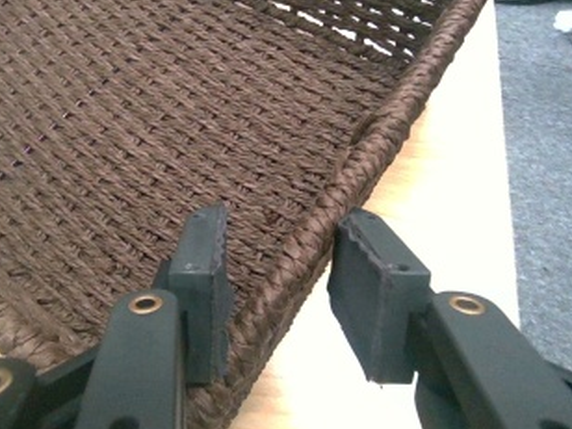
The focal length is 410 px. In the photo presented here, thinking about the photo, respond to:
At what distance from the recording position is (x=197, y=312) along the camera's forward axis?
0.073 m

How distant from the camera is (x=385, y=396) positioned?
19.1 centimetres

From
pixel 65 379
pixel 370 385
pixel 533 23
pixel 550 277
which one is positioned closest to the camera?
pixel 65 379

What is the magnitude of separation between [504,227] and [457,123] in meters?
0.074

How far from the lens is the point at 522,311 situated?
0.897 meters

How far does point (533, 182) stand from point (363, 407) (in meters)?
1.047

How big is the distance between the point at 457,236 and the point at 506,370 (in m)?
0.184

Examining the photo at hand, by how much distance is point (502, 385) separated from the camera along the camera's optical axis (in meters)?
0.056

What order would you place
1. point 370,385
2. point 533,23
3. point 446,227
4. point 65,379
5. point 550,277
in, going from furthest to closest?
1. point 533,23
2. point 550,277
3. point 446,227
4. point 370,385
5. point 65,379

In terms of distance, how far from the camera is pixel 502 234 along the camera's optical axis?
232mm

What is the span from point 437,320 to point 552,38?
1563 mm

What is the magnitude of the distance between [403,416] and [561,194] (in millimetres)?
1058

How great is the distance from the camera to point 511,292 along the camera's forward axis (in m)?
0.217

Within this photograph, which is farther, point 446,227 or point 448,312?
point 446,227

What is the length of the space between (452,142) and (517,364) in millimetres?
223

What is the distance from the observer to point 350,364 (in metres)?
0.196

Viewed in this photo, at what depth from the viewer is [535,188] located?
3.426ft

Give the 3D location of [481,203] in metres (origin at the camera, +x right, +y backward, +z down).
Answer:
(0.110, -0.241, -0.006)

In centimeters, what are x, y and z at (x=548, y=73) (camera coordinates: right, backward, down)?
(74.9, -123.6, -40.6)

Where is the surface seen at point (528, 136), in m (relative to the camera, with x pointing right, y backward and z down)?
(0.629, -1.120, -0.204)

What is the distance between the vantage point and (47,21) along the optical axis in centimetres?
26.5

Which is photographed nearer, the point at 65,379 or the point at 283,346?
the point at 65,379
